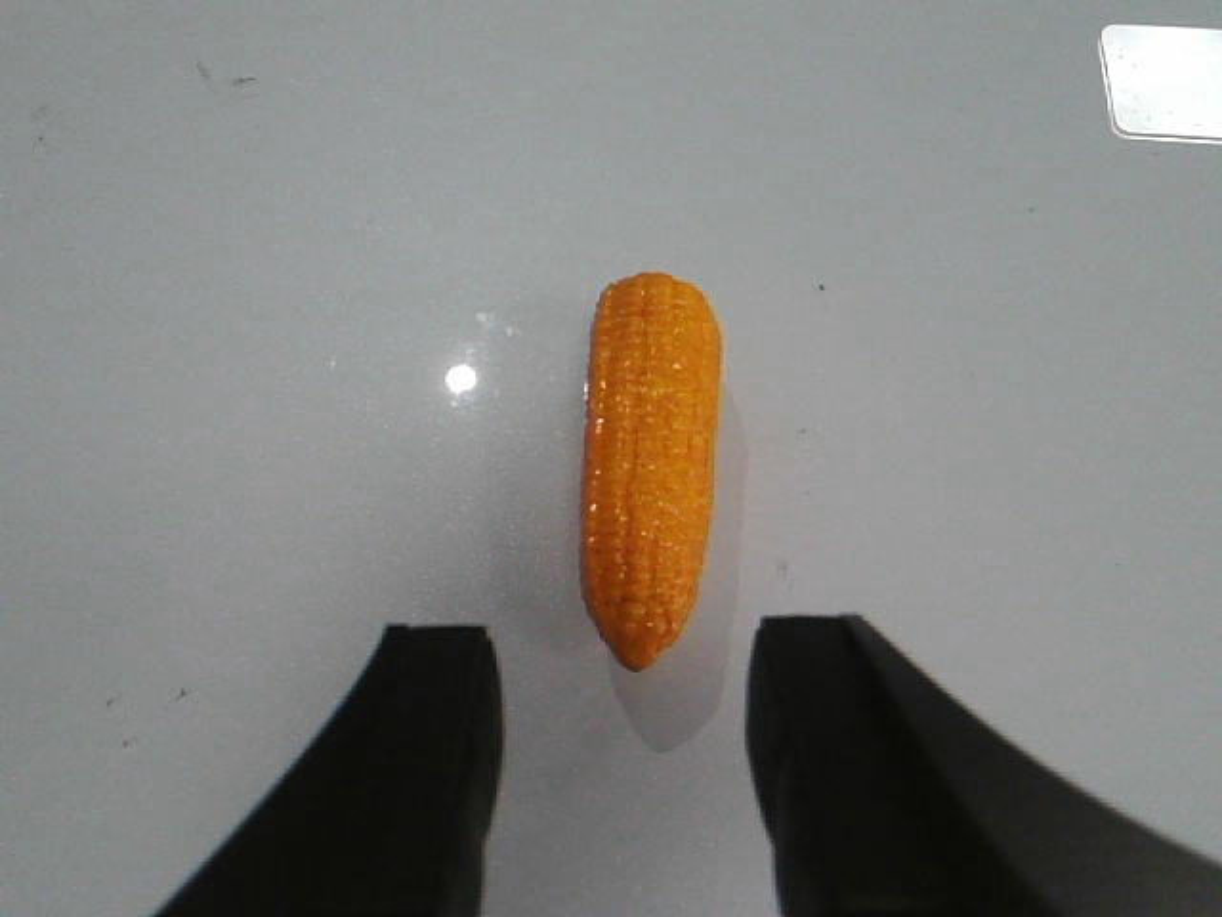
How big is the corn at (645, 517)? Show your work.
True span ≈ 13.3 cm
Edges: (637, 669), (660, 275)
Span in pixels = sqrt((660 - 637)^2 + (669 - 275)^2) = 395 px
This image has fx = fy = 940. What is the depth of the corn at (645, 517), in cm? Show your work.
Distance = focal length * true span / span in pixels = 940 * 13.3 / 395 = 31.7 cm
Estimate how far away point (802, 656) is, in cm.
10.6
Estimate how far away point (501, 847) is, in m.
0.280
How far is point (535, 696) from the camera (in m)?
0.301
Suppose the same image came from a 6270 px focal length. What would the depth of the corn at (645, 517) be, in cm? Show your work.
Distance = focal length * true span / span in pixels = 6270 * 13.3 / 395 = 211.1 cm
